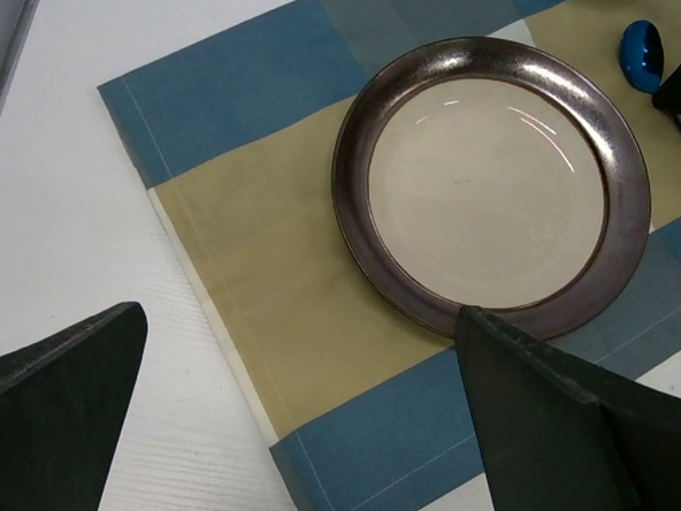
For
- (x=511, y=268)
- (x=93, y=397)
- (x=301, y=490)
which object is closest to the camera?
(x=93, y=397)

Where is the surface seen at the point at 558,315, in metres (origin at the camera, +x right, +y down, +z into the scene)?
(0.145, 0.040, 0.354)

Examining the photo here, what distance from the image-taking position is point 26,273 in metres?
0.352

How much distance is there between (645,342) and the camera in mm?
377

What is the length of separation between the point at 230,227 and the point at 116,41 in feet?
0.574

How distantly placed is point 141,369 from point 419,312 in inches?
7.44

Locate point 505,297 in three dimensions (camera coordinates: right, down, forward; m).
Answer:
(0.113, 0.029, 0.364)

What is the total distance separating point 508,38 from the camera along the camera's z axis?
0.416 metres

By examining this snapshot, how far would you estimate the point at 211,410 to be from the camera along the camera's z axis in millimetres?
344

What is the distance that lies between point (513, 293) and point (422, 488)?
143 millimetres

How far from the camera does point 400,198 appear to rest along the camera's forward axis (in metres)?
0.373

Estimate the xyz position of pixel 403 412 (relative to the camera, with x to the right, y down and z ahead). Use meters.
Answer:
(0.042, 0.104, 0.352)

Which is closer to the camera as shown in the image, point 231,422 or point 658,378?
point 231,422

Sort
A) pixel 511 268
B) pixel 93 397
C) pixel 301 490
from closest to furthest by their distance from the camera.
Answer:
pixel 93 397 → pixel 301 490 → pixel 511 268

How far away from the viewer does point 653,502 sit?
0.064 meters

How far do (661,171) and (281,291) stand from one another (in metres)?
0.302

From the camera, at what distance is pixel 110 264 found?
1.175 feet

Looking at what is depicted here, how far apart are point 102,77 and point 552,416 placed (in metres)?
0.400

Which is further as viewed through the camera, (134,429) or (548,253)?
(548,253)

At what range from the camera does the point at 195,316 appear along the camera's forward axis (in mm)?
355

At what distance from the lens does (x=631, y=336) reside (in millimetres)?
376

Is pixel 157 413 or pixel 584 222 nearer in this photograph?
pixel 157 413

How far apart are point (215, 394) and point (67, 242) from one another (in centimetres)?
14.9
